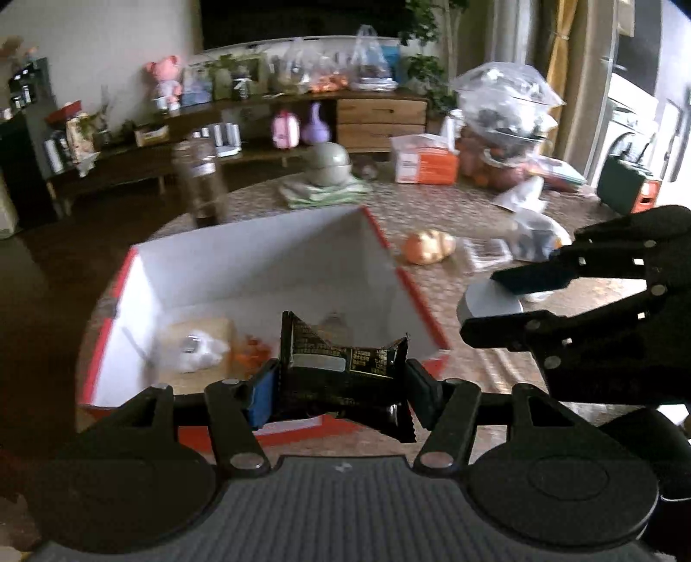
Query: Moving straight from the camera at a steady speed, which of the black snack packet @ column 340, row 367 or the yellow toy would be reached sooner?
Result: the black snack packet
Query: If the yellow toy and the black snack packet @ column 340, row 367 were towed in a line straight toward the camera, would the yellow toy be in front?
Result: no
